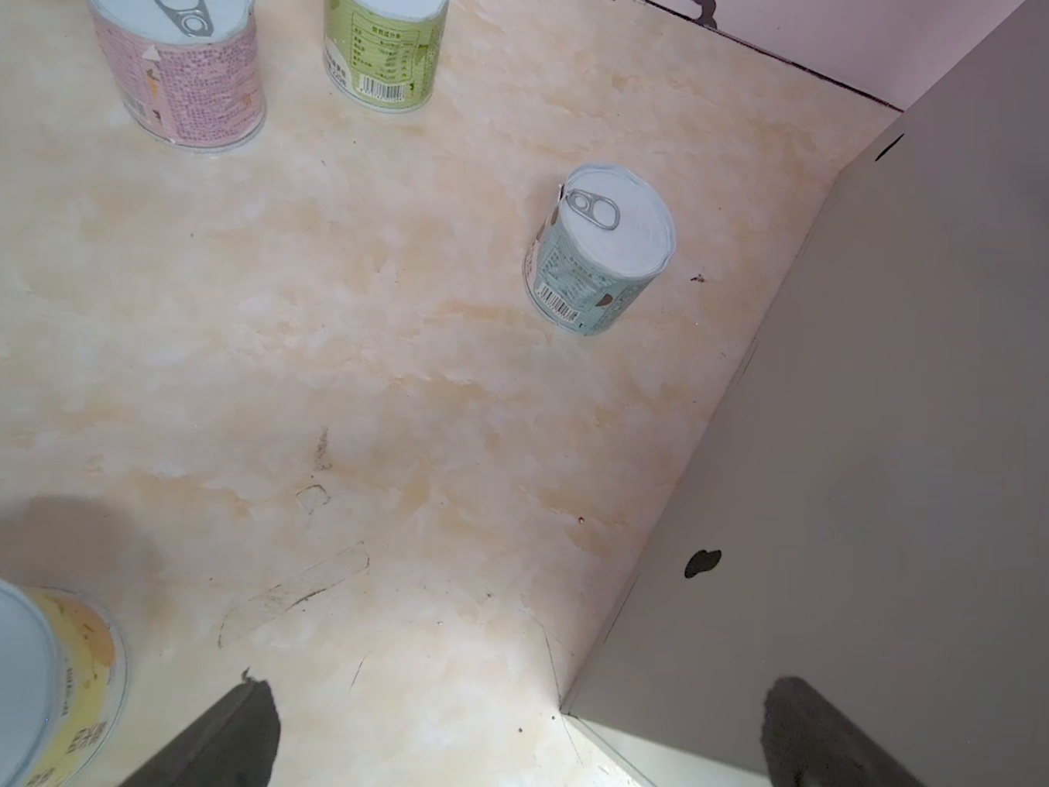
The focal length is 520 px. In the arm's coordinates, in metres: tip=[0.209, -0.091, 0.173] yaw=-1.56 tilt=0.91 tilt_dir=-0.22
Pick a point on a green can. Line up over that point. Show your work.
Green can: at (385, 12)
Going straight down, the gripper lands at: (406, 685)
Gap right in the picture ≈ -0.045 m
Gap up in the picture ≈ 0.328 m
Picture right, in the arm's axes = (cos(yaw), sin(yaw)) = (cos(-1.56), sin(-1.56)) = (0.011, -1.000)
Picture up, in the arm's axes = (-sin(yaw), cos(yaw)) = (1.000, 0.011)
Move = gap right * picture right + gap up * picture up = -0.045 * (0.011, -1.000) + 0.328 * (1.000, 0.011) = (0.328, 0.049) m
Goal = tip + move = (0.209, -0.091) + (0.328, 0.049) = (0.537, -0.042) m
Length of the move = sqrt(0.328^2 + 0.049^2) = 0.332 m
Already lined up (within 0.02 m)? 0.332 >= 0.02, so no
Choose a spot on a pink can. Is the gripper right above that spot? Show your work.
Pink can: at (178, 38)
Going straight down, the gripper lands at: (406, 685)
Gap right in the picture ≈ -0.136 m
Gap up in the picture ≈ 0.263 m
Picture right, in the arm's axes = (cos(yaw), sin(yaw)) = (cos(-1.56), sin(-1.56)) = (0.011, -1.000)
Picture up, in the arm's axes = (-sin(yaw), cos(yaw)) = (1.000, 0.011)
Move = gap right * picture right + gap up * picture up = -0.136 * (0.011, -1.000) + 0.263 * (1.000, 0.011) = (0.262, 0.139) m
Goal = tip + move = (0.209, -0.091) + (0.262, 0.139) = (0.471, 0.048) m
Length of the move = sqrt(0.262^2 + 0.139^2) = 0.297 m
Lined up (within 0.02 m)? 0.297 >= 0.02, so no
